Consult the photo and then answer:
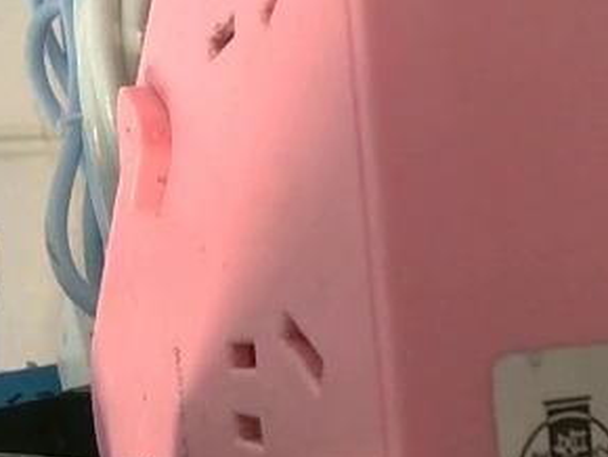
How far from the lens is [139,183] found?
0.121 meters

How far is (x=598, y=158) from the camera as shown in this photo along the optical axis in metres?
0.059

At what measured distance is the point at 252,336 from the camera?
0.082m

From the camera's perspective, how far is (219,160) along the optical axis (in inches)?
3.63

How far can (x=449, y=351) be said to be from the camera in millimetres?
56

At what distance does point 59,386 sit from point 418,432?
1.357 feet

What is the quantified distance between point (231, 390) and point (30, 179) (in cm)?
50.2

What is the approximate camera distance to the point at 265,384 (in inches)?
3.08

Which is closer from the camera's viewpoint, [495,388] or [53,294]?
[495,388]

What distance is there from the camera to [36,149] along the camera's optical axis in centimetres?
52.7

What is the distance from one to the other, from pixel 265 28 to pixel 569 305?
0.123 ft

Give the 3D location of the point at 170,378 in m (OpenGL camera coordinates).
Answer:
(-0.018, -0.021, -0.116)

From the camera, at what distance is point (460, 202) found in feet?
0.187

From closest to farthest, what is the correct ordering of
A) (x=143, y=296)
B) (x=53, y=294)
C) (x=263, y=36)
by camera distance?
(x=263, y=36) → (x=143, y=296) → (x=53, y=294)

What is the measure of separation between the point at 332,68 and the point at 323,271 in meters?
0.015

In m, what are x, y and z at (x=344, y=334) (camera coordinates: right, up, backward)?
(0.003, -0.008, -0.061)

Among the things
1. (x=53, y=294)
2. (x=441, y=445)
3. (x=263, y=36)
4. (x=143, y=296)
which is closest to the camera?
(x=441, y=445)

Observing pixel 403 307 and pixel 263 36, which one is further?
pixel 263 36

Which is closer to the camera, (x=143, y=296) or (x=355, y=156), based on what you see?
(x=355, y=156)

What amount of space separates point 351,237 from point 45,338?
0.539m

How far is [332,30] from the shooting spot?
2.40 inches

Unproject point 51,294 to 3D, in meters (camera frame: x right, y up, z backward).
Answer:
(-0.152, -0.040, -0.528)
